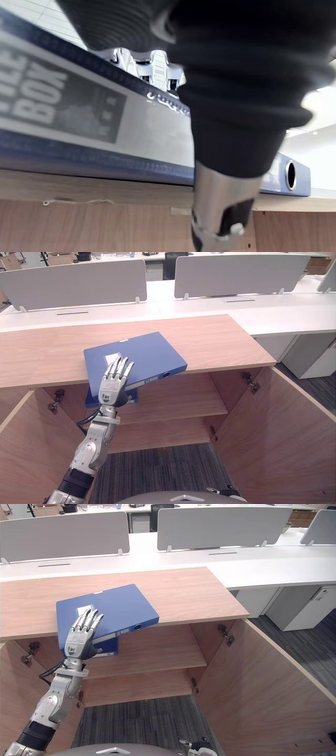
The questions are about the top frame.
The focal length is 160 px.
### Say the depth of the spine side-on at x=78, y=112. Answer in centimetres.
It's about 7 centimetres away.

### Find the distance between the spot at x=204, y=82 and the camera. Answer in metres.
I'd estimate 0.06 metres.

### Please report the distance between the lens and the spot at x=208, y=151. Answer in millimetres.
Depth: 63 millimetres.

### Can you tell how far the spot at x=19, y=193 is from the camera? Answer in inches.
It's 3 inches away.

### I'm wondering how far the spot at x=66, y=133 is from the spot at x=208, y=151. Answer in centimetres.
6 centimetres or so.

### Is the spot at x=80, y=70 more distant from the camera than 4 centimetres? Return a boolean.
true

